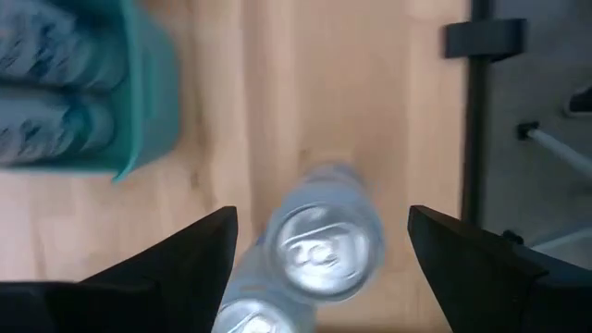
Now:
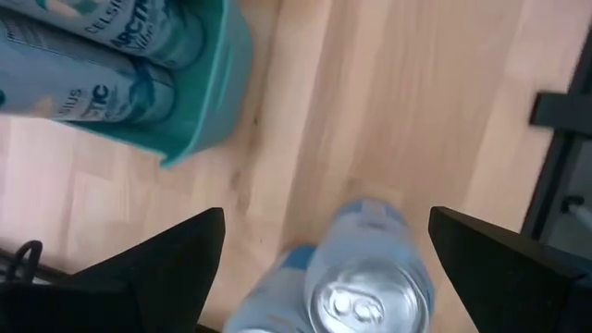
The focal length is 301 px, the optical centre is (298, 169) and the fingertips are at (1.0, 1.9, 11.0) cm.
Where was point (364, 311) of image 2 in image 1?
[320, 255]
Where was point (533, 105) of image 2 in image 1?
[444, 40]
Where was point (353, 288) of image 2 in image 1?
[306, 236]
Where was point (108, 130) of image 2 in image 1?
[52, 163]
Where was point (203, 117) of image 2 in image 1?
[138, 127]
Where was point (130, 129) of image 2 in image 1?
[75, 157]
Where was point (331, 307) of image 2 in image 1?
[291, 261]
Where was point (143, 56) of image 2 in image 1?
[68, 84]
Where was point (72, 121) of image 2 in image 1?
[12, 163]
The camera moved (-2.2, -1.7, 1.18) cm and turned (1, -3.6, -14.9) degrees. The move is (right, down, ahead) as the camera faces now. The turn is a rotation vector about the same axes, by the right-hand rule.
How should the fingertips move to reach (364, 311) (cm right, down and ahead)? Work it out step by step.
Same point in image 1: (320, 255)
Lens distortion: small
Without the rotation = (320, 255) rotated by (-1, 3.6, 14.9) degrees = (315, 266)
Parallax in x = 315 − 364 = -49 px
Pixels from centre = 315 − 298 = 17 px
Depth = (focal length × move right − pixels from centre × move ahead) ÷ parallax = (301 × (-2.2) − 17 × 1.18) ÷ (-49) = (-662.2 − 20.06) ÷ (-49) = -682.26 ÷ (-49) = 13.9 cm
Right of the camera = (x − centre x) × depth ÷ focal length = (364 − 298) × 13.9 ÷ 301 = 3.0 cm
Down from the camera = (y − centre y) × depth ÷ focal length = (311 − 169) × 13.9 ÷ 301 = 6.6 cm
From the fingertips = (right, down, depth) − fingertips = (3.0, 6.6, 13.9) − (1.0, 1.9, 11.0) = (2.0, 4.7, 2.9) cm
Between the fingers? no
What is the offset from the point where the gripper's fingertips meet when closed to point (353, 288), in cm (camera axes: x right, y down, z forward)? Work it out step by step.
Same point in image 1: (306, 236)
Lens distortion: small
Without the rotation = (306, 236) rotated by (-1, 3.6, 14.9) degrees = (307, 244)
Parallax in x = 307 − 353 = -46 px
Pixels from centre = 307 − 298 = 9 px
Depth = (focal length × move right − pixels from centre × move ahead) ÷ parallax = (301 × (-2.2) − 9 × 1.18) ÷ (-46) = (-662.2 − 10.62) ÷ (-46) = -672.82 ÷ (-46) = 14.6 cm
Right of the camera = (x − centre x) × depth ÷ focal length = (353 − 298) × 14.6 ÷ 301 = 2.7 cm
Down from the camera = (y − centre y) × depth ÷ focal length = (288 − 169) × 14.6 ÷ 301 = 5.8 cm
From the fingertips = (right, down, depth) − fingertips = (2.7, 5.8, 14.6) − (1.0, 1.9, 11.0) = (1.7, 3.9, 3.6) cm
Between the fingers? no
